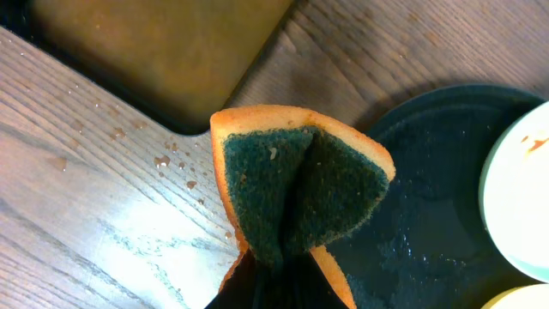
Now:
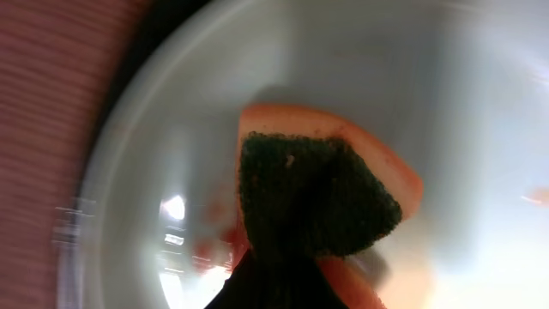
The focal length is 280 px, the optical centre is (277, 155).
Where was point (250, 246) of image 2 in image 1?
on the gripper
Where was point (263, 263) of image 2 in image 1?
on the gripper
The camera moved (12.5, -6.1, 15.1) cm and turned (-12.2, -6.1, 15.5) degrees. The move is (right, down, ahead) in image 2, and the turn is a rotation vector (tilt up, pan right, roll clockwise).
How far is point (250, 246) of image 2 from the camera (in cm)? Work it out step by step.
Match in image 1: it moves with the camera, so can't triangulate
Depth ≈ 8.1 cm
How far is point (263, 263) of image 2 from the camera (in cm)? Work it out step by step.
Match in image 1: it moves with the camera, so can't triangulate
Depth ≈ 7.7 cm
